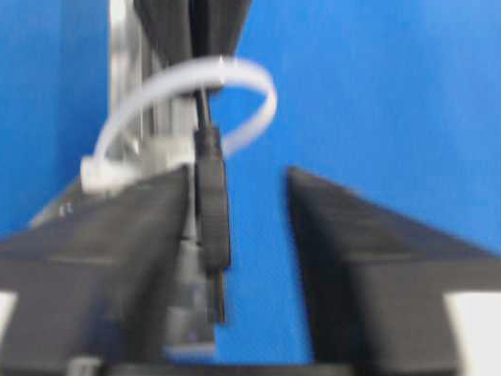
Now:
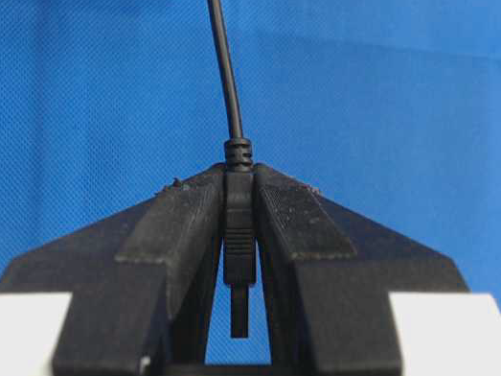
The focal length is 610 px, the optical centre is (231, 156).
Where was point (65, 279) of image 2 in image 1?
on the gripper
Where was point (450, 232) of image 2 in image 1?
out of view
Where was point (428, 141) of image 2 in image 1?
out of view
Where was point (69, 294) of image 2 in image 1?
on the gripper
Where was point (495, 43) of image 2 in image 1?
out of view
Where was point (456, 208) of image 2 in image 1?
out of view
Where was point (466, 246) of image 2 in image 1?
out of view
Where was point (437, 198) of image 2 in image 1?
out of view
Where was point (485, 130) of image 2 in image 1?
out of view
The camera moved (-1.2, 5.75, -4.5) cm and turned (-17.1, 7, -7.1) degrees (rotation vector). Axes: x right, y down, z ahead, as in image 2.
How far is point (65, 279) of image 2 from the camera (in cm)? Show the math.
Same point in image 1: it moves with the camera, so can't triangulate
Depth by eye ~ 7.3 cm
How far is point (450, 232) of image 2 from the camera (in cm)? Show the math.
Same point in image 1: out of view, so can't triangulate
Depth by eye ~ 25.1 cm
